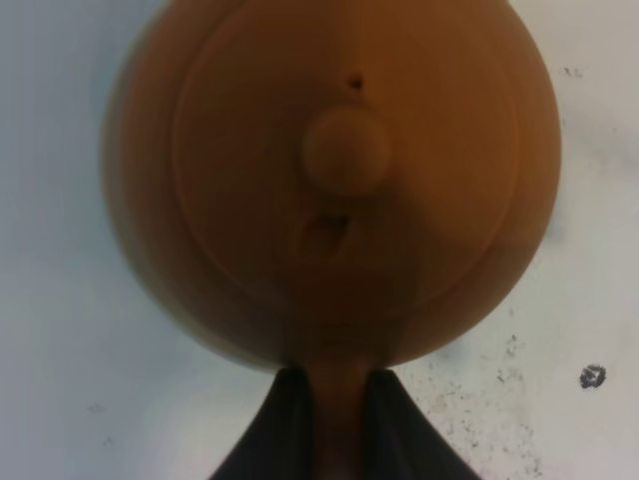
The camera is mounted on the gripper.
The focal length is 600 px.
Estimate the camera's range to the brown teapot at (339, 180).
=> About 0.103 m.
Say which is nearer to the lens: point (589, 127) or point (217, 74).
=> Point (217, 74) is closer to the camera.
how far away is the brown teapot at (339, 180) from point (217, 74)
=> I'd say 0.029 m.
Point (249, 378) is it farther from camera than point (475, 206)?
=> Yes
Is point (232, 47) nearer the camera than point (5, 339), or is it the reverse?
=> Point (232, 47) is nearer the lens.
Distance between point (589, 127) and point (5, 339) please
=> It comes to 0.175 m.
What's the depth of point (225, 134) in this frame?
=> That's 0.106 m.
